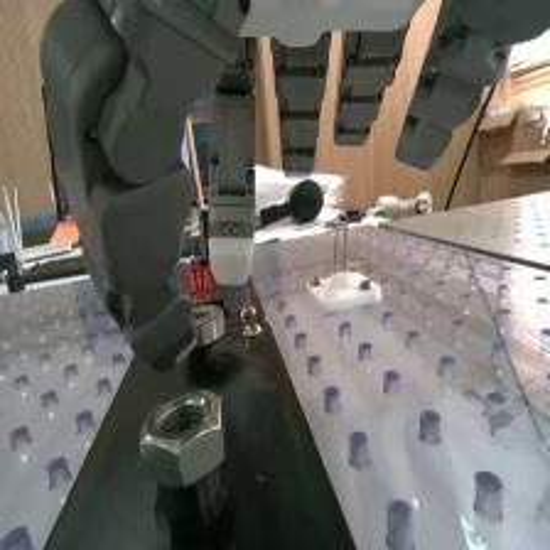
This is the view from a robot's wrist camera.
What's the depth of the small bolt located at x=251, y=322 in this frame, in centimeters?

17.7 centimeters

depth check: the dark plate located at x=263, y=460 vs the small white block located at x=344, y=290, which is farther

The small white block

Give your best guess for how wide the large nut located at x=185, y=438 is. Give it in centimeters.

1.8 centimeters

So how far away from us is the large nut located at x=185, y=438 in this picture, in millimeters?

73 millimeters

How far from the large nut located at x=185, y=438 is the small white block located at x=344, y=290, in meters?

0.147 meters

